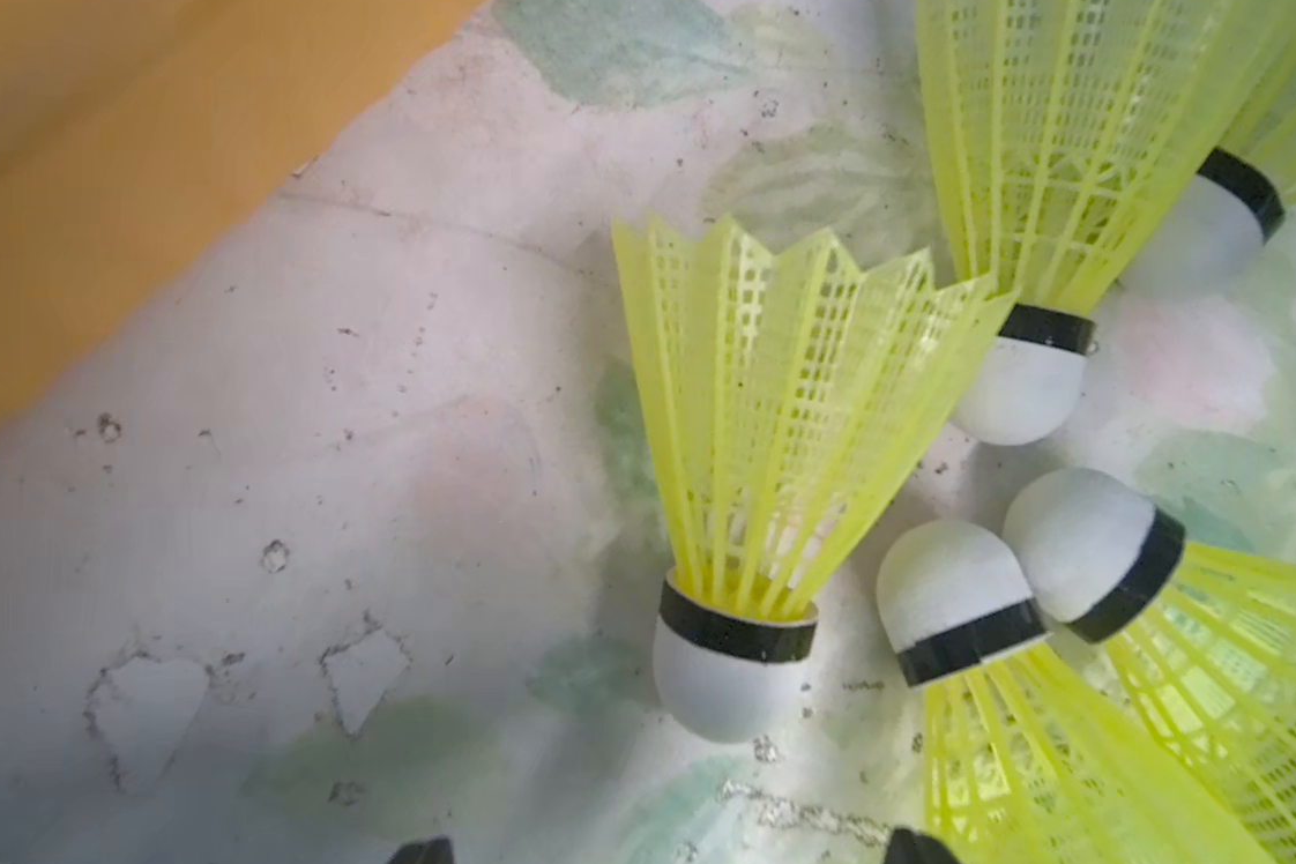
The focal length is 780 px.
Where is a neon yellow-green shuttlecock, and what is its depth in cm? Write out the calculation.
Pixel: (1096, 42)
Edges: (920, 62), (1167, 207)
Size in pixels = sqrt((1167 - 920)^2 + (207 - 62)^2) = 286 px
Physical size: about 5.0 cm
Depth = focal length * physical size / size in pixels = 780 * 5.0 / 286 = 13.6 cm
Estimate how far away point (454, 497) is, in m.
0.14
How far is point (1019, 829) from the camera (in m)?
0.13
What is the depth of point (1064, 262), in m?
0.14
